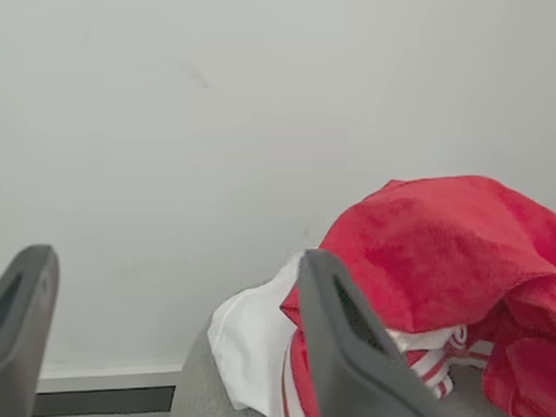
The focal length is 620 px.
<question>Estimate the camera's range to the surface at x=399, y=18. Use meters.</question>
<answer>0.633</answer>
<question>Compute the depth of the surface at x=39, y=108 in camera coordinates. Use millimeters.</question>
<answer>593</answer>
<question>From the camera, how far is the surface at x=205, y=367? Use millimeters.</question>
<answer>421</answer>
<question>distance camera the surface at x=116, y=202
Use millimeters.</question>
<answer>651</answer>
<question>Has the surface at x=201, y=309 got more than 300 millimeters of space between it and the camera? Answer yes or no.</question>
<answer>yes</answer>
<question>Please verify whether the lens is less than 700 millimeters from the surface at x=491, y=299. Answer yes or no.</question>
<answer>yes</answer>
